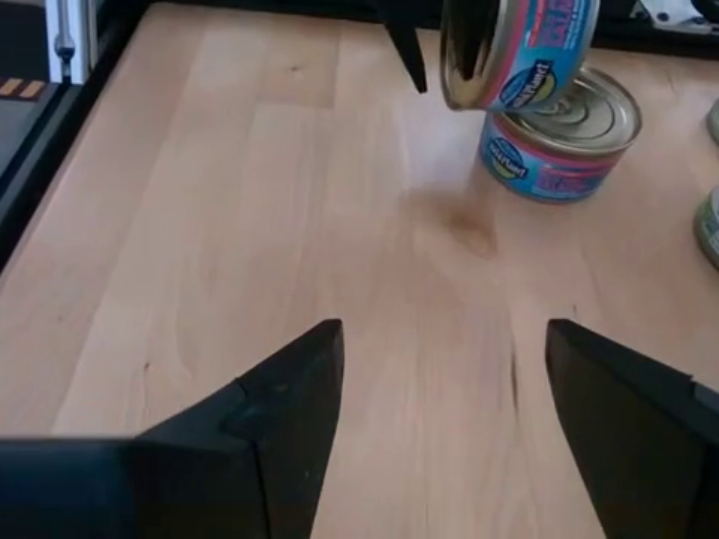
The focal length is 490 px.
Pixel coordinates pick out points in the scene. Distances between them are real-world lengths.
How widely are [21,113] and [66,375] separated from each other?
0.573 feet

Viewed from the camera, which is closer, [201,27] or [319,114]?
[319,114]

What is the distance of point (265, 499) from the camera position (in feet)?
0.209

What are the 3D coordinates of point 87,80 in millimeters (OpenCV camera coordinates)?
(-165, -116, 309)

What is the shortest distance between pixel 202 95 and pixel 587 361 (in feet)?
0.979

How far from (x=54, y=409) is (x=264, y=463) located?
174mm

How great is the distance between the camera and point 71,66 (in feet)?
0.996

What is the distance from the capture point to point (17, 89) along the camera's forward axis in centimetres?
30.5

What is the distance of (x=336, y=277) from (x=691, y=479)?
0.189 meters

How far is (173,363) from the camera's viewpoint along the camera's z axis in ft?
0.690

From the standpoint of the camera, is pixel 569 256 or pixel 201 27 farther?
pixel 201 27

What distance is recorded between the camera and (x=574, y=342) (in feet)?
0.297

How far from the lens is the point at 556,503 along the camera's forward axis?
0.183 m

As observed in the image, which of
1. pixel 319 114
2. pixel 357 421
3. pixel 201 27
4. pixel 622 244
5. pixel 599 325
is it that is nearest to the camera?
pixel 357 421

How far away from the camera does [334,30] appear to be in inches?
14.53

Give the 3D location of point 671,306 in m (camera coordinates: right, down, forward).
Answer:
(0.162, 0.019, 0.240)

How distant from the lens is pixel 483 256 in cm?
25.2

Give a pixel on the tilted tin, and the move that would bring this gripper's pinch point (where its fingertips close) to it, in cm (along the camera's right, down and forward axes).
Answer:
(519,53), offset (4.6, -10.7, 8.6)
